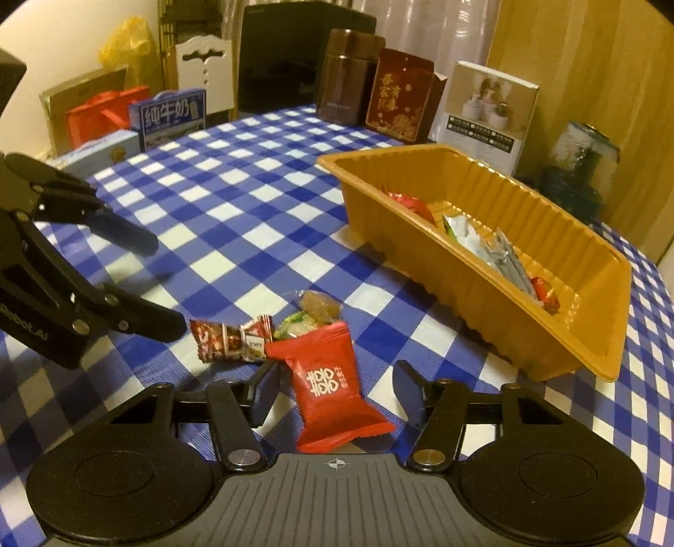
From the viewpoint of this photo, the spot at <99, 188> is 29 cm away.
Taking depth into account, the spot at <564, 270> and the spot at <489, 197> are 12 cm apart.
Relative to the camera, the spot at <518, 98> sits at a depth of 34 cm.
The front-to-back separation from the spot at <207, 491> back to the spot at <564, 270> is 23 cm.
